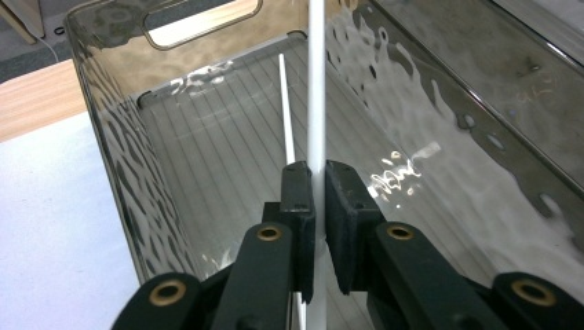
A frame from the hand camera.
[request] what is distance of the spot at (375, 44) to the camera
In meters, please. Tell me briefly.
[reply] Along the camera's viewing axis, the spot at (375, 44) is 0.175 meters out.
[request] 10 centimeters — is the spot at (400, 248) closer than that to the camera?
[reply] yes
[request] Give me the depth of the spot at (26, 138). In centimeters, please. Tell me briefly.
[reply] Measured from the camera, the spot at (26, 138) is 22.0 centimeters away.
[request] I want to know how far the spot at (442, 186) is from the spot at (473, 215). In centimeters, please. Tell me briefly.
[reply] Going straight from the spot at (442, 186) to the spot at (473, 215) covers 2.2 centimeters.
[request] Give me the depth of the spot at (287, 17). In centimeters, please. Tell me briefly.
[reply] The depth of the spot at (287, 17) is 24.0 centimeters.
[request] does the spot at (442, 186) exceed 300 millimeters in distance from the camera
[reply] no
